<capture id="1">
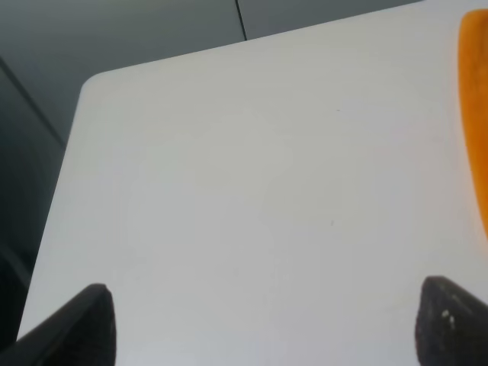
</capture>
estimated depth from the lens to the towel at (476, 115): 45.6 cm
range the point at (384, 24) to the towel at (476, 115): 22.8 cm
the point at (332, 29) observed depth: 64.2 cm
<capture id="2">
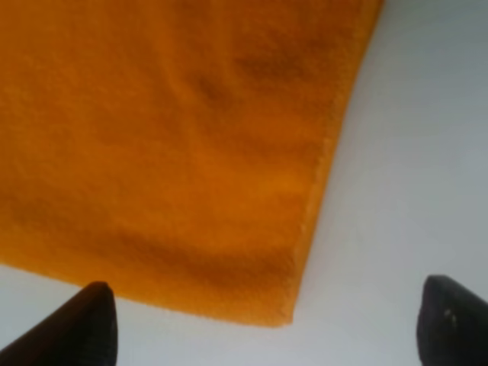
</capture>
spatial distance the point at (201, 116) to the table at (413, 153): 9.9 cm
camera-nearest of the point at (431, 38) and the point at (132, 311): the point at (431, 38)
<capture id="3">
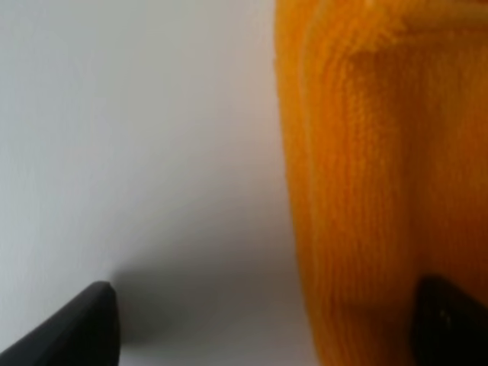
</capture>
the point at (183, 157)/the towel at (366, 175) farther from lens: the point at (183, 157)
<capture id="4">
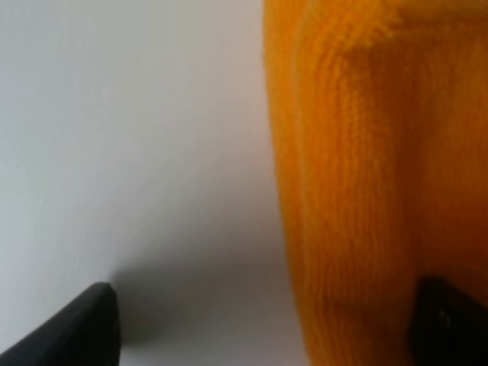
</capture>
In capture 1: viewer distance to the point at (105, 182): 53.5 cm
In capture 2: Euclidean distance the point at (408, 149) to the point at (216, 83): 9.3 cm
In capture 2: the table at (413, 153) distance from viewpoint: 20.8 cm
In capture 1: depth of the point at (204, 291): 42.2 cm
